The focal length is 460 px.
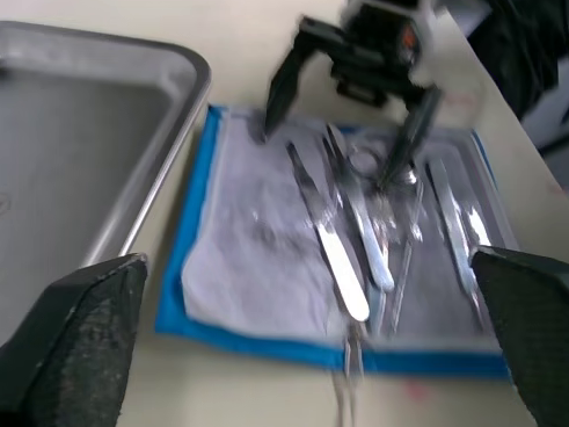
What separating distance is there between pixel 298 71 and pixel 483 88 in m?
0.146

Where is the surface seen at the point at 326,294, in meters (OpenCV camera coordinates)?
(0.019, 0.037, 0.209)

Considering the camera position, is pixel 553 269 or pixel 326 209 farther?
pixel 326 209

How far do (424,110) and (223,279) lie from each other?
0.499 ft

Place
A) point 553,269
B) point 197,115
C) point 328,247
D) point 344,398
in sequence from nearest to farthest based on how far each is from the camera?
point 553,269 < point 344,398 < point 328,247 < point 197,115

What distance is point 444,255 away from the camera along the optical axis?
22.7 cm

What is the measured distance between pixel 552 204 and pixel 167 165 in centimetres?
21.9

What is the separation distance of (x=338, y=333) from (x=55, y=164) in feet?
0.661

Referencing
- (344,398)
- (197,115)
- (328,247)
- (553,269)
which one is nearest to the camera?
(553,269)

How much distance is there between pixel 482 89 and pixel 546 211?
11.9 centimetres

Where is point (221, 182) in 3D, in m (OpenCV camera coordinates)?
(-0.035, -0.017, 0.255)

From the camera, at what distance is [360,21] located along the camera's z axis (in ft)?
0.947

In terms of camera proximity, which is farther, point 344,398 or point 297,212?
point 297,212

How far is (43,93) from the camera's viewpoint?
323mm

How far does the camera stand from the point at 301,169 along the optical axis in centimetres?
26.3

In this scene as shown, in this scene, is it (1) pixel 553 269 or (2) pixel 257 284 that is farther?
(2) pixel 257 284

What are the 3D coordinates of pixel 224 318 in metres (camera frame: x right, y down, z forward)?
(-0.026, 0.046, 0.197)

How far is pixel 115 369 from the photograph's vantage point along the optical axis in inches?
3.01

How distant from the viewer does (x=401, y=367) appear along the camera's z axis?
18.9 cm

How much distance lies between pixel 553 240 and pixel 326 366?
145 mm

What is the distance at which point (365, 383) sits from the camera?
0.605ft

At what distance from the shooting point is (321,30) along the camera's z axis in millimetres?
287

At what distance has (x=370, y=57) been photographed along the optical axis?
0.282m
